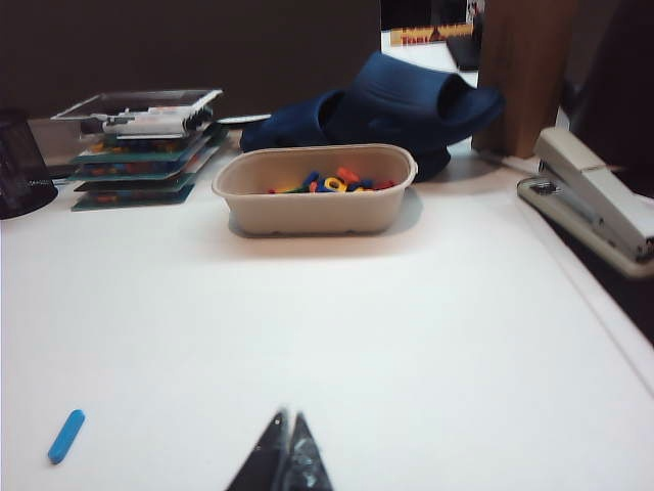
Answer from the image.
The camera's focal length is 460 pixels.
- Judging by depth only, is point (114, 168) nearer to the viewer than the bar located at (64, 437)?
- No
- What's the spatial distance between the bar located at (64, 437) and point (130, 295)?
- 14 cm
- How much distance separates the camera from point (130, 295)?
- 38 cm
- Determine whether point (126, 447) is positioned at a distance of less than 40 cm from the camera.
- Yes
